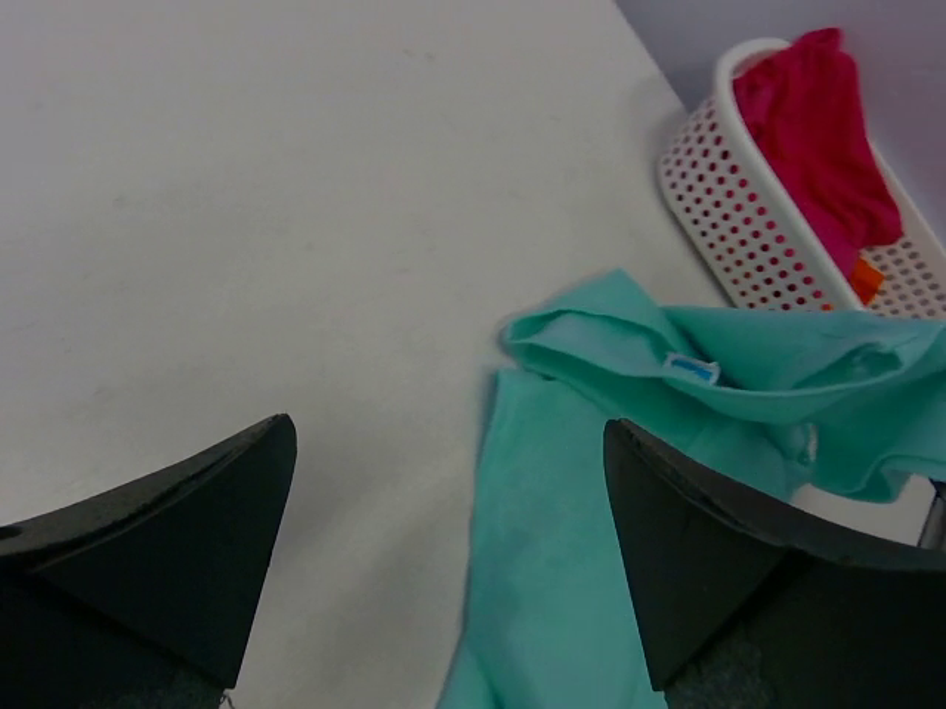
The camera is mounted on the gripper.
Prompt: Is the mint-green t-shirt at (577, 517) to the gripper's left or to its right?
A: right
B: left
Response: A

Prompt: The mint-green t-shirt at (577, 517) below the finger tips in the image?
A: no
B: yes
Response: B

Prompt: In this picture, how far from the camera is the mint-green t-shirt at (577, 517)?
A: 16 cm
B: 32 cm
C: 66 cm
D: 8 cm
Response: B

